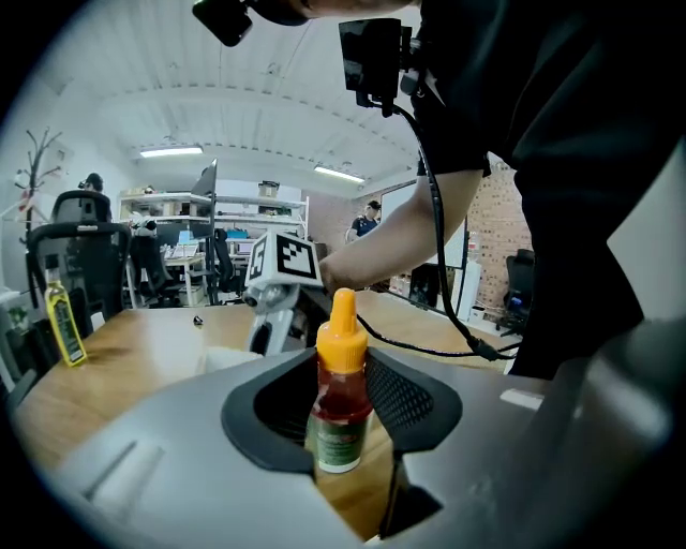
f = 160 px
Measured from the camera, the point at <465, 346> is 1.0 feet away.
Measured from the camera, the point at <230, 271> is 6.3 feet away.
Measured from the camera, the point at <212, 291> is 5.4 feet away.
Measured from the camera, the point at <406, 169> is 10.5 feet away.
